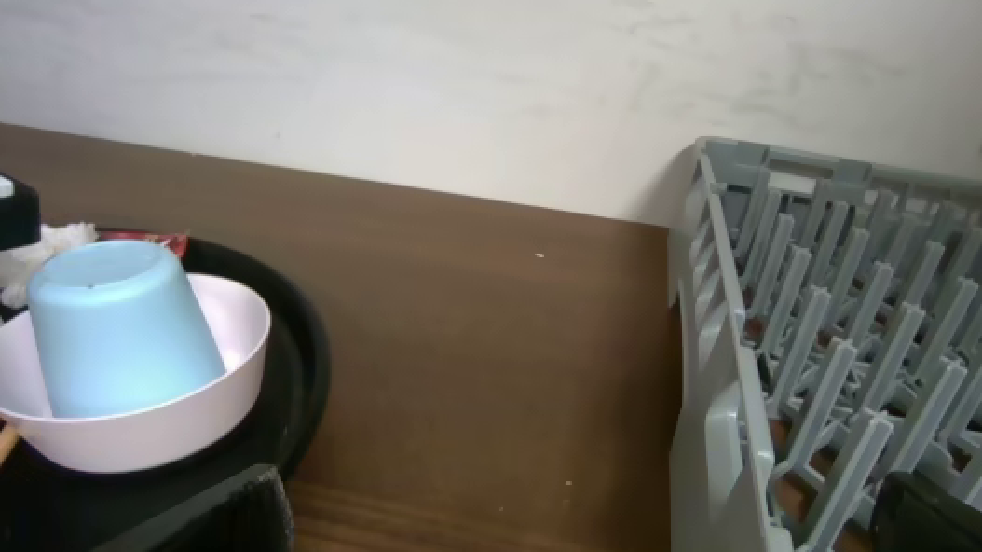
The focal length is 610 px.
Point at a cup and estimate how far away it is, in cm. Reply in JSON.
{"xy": [123, 336], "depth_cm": 26.4}
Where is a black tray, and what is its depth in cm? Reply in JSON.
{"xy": [58, 511], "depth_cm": 26.5}
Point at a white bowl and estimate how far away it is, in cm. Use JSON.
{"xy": [133, 441], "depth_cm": 27.1}
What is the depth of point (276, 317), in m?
0.378
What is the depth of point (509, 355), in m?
0.407
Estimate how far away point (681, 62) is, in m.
0.545
